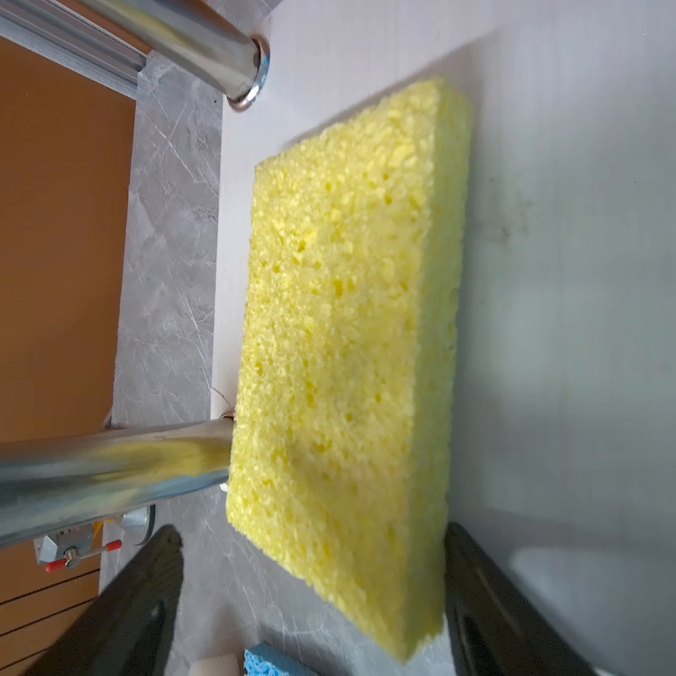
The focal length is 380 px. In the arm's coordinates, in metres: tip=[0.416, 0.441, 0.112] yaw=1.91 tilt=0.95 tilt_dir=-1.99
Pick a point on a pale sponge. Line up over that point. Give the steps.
Pale sponge: pixel (338, 484)
Where the gripper would land: (335, 531)
Offset right in the image ≈ 0.002 m
Offset up in the image ≈ 0.011 m
Image right, in the arm's axes = (cos(yaw), sin(yaw)) = (cos(1.91), sin(1.91)) = (-0.333, 0.943)
Image up, in the arm's axes = (-sin(yaw), cos(yaw)) = (-0.943, -0.333)
Move = offset right · image right + offset up · image up = 0.002 · (-0.333, 0.943) + 0.011 · (-0.943, -0.333) = (-0.011, -0.002) m
Target = tip + move = (0.416, 0.441) + (-0.011, -0.002) = (0.405, 0.439) m
Distance to move = √((-0.011)² + (-0.002)²) = 0.011 m
Lined up before moving (within 0.02 m)? 0.011 < 0.02, so yes
